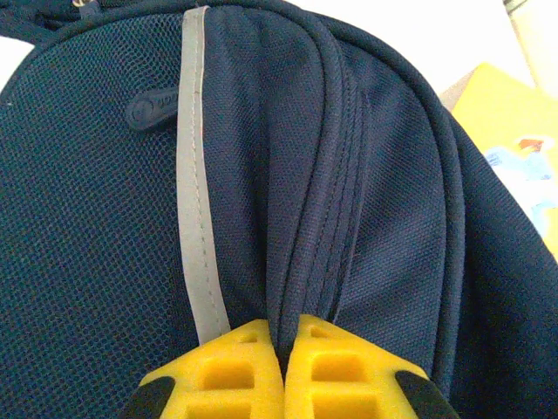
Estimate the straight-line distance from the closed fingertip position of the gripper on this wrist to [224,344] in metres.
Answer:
0.02

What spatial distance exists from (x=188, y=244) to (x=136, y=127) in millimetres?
47

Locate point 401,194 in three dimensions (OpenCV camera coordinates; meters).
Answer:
(0.042, -0.005, 0.118)

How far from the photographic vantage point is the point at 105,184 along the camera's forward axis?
0.11 m

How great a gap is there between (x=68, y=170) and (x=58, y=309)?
0.150ft

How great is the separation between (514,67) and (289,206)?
65.5cm

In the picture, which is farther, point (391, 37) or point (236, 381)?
point (391, 37)

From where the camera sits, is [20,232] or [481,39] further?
[481,39]

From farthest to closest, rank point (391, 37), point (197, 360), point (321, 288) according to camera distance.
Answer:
1. point (391, 37)
2. point (321, 288)
3. point (197, 360)

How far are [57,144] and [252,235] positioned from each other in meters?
0.08

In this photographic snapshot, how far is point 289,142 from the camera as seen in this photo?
95 millimetres

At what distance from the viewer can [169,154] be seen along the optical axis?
4.44 inches

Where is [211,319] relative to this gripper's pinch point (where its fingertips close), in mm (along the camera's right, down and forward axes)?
(-21, -4, 3)

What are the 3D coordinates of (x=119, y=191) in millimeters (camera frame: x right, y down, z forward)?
(-53, -6, 114)

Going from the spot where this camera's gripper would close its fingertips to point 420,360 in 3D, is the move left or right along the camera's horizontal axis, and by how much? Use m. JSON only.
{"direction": "right", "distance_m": 0.043}

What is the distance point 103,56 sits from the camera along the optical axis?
0.13 meters

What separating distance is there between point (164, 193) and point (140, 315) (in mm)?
38

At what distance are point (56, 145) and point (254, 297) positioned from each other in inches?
3.45

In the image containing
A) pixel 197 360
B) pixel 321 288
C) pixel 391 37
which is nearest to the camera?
pixel 197 360

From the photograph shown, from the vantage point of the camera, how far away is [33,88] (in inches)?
4.90

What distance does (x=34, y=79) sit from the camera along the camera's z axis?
0.411 ft

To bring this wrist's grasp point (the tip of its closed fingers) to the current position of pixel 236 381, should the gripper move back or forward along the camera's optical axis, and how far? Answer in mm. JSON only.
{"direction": "back", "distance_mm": 23}

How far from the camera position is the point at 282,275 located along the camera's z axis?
3.31 inches

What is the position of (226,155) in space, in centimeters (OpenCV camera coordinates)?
(-1.6, -1.6, 10.4)

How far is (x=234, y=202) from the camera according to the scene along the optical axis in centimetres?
10.2

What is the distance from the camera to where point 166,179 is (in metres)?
0.11
